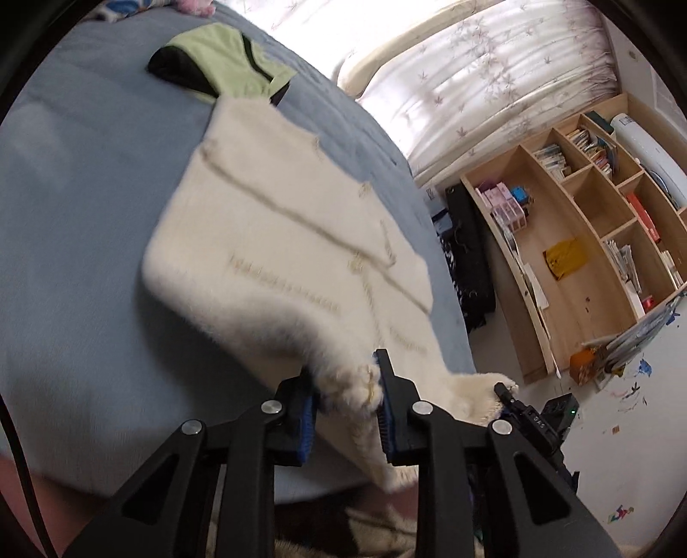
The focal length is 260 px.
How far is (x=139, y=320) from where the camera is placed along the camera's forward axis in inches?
6.00

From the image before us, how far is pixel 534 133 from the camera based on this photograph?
1.167 m

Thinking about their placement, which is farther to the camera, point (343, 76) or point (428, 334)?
point (343, 76)

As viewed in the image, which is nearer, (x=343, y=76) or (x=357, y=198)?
(x=357, y=198)

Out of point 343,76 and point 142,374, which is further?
point 343,76

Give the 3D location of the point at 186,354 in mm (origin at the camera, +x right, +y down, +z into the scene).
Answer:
(-116, 49, 172)

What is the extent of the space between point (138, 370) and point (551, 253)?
166.8 cm

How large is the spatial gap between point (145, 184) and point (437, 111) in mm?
1576

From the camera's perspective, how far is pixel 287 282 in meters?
0.284

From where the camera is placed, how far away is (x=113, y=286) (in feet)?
0.468

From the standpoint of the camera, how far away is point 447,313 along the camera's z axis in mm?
749

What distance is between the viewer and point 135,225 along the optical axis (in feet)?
0.576

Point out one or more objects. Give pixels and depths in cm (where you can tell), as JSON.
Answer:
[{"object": "cream knitted sweater", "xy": [279, 223], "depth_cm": 32.1}, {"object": "blue bed", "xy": [86, 215]}, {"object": "wooden bookshelf", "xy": [580, 241]}]

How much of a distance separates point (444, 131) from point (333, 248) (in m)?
1.376

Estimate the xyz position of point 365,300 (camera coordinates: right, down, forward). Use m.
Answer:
(0.038, 0.015, 0.395)

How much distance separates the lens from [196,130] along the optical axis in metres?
0.281

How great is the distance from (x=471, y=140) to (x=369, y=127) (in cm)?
70.4

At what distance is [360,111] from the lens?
1.115 m
